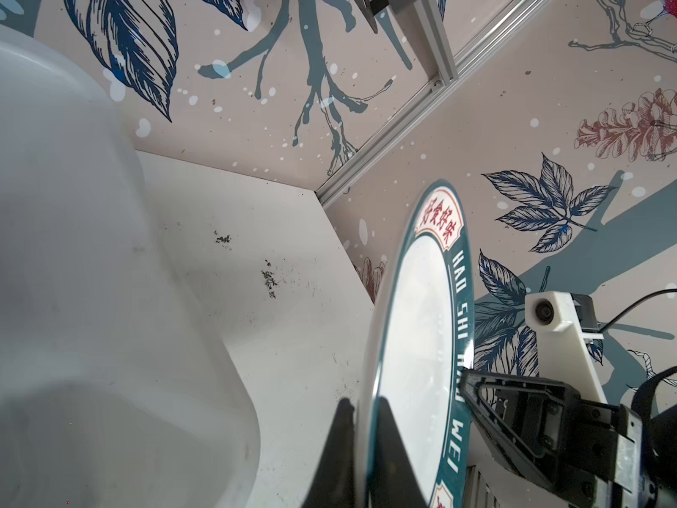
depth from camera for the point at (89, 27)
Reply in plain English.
Its depth is about 12.1 in.

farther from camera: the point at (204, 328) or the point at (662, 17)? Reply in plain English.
The point at (662, 17), by depth.

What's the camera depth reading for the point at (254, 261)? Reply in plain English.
18.6 in from the camera.

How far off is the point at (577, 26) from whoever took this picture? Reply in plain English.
The depth is 19.4 in.

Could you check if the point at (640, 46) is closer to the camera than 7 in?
nope

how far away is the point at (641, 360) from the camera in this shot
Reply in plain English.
It's about 18.3 in away.

